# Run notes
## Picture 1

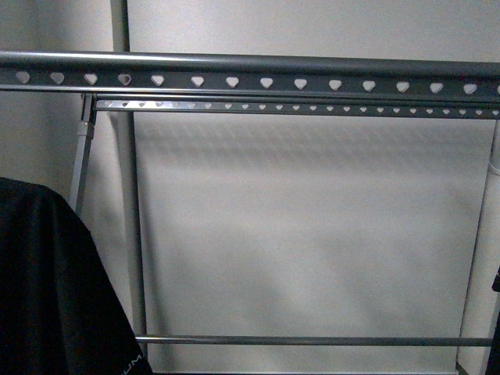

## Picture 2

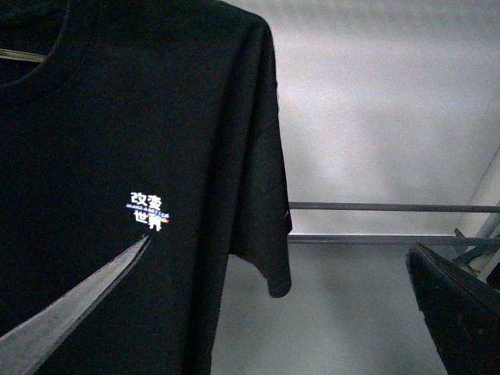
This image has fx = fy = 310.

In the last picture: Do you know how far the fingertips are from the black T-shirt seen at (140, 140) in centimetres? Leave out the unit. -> 22
